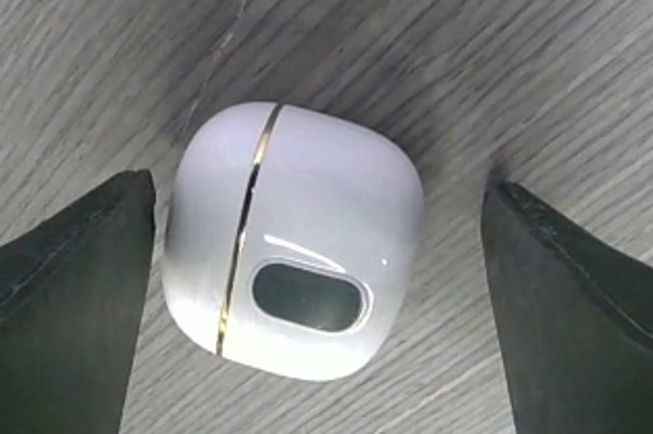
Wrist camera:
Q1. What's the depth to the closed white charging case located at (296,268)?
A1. About 137 mm

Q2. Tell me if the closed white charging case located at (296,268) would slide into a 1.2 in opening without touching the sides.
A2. No

